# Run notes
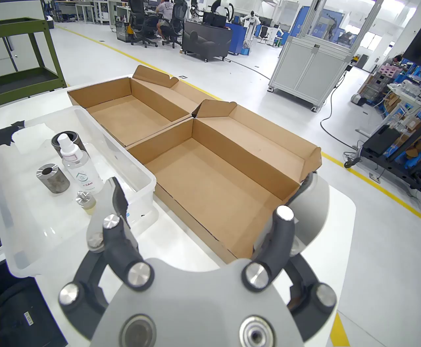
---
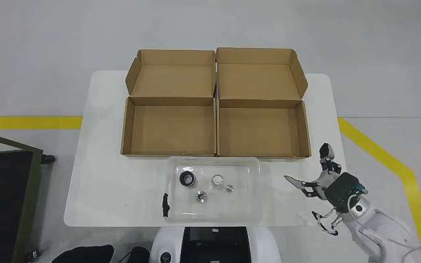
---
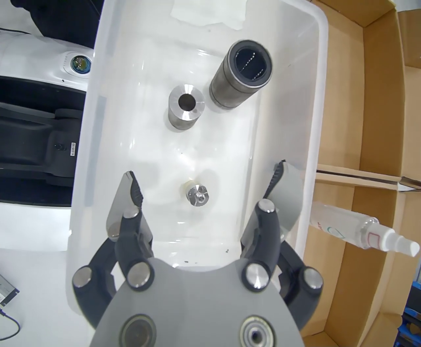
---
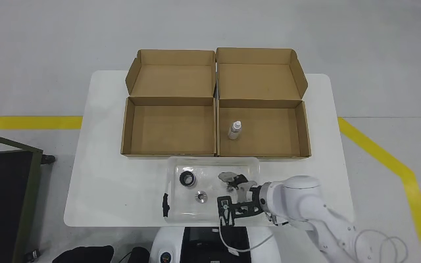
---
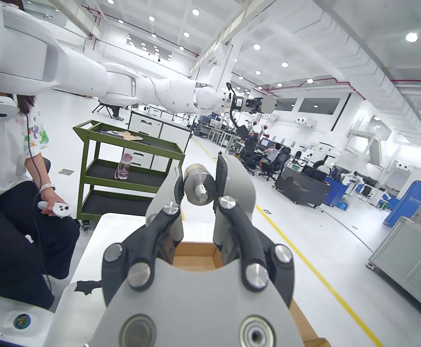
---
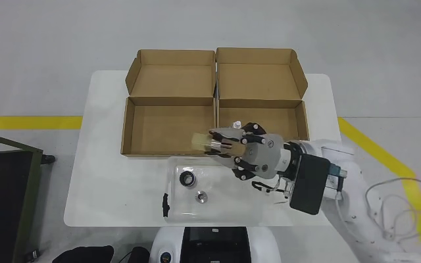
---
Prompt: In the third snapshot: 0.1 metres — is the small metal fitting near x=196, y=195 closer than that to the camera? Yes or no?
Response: No.

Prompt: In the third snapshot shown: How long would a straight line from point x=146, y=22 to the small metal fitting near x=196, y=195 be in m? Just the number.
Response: 0.22

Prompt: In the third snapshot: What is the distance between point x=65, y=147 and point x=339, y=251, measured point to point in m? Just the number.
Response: 0.72

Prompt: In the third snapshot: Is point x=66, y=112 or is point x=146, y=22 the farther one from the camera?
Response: point x=66, y=112

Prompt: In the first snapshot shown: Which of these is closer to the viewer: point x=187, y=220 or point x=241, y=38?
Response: point x=187, y=220

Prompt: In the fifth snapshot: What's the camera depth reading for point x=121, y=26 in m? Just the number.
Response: 5.69

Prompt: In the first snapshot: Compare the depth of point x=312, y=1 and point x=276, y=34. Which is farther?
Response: point x=276, y=34

